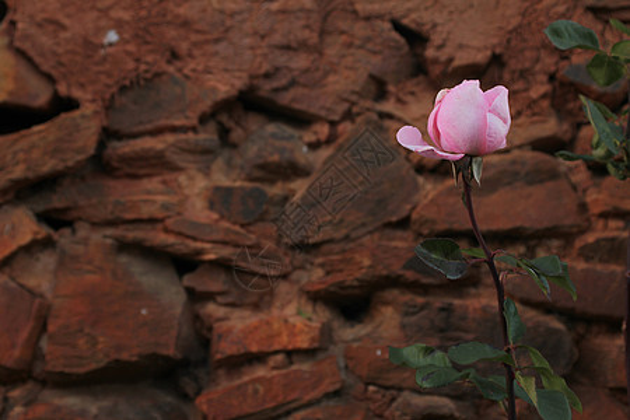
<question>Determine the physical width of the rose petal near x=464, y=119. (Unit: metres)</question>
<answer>~0.037 meters</answer>
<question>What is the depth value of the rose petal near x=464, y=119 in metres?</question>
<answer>~0.632 meters</answer>
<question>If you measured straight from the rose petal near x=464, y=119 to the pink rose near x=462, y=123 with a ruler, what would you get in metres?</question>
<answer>~0.003 meters</answer>
